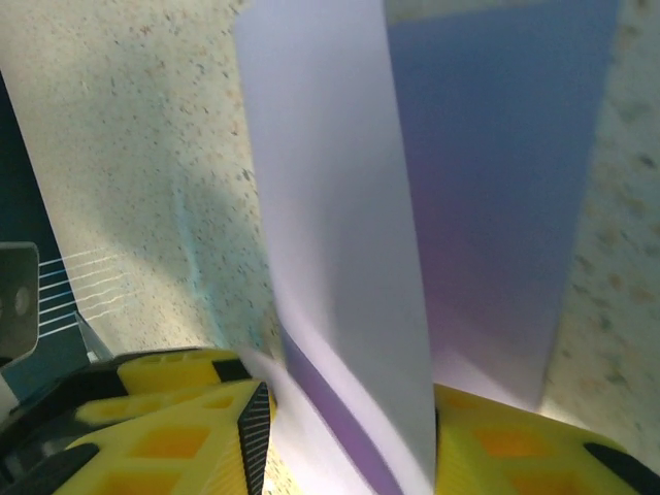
Input: How far left/right must the TCP travel to sit in line with the paper @ (315, 66)? Use metres.
Output: Estimate: 0.006 m left.
Input: For the tool to point directly at the paper @ (315, 66), does it move up or down in the camera picture?
Output: Direction: up.
Input: What's the forward offset of the paper @ (315, 66) from the fingertips along the tool axis? Use metres.
Output: Approximately 0.057 m.
